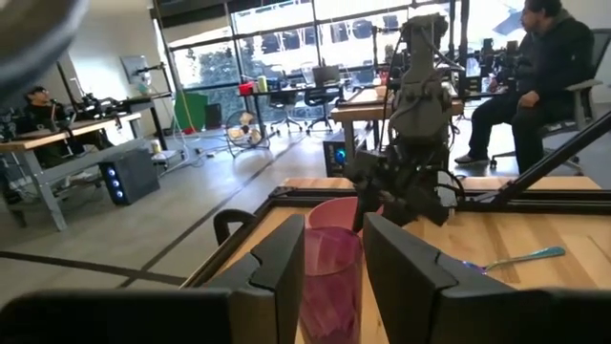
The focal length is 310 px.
which nearer the spot at (326, 48) or the spot at (193, 86):
The spot at (326, 48).
estimated 3D distance, the spot at (225, 68) to the spot at (247, 111):
2.5 feet.
depth of the spot at (358, 246):
1.1 feet.
closest between the spot at (247, 111) and the spot at (149, 250):
The spot at (149, 250).
camera range to the spot at (242, 189):
11.2 feet.
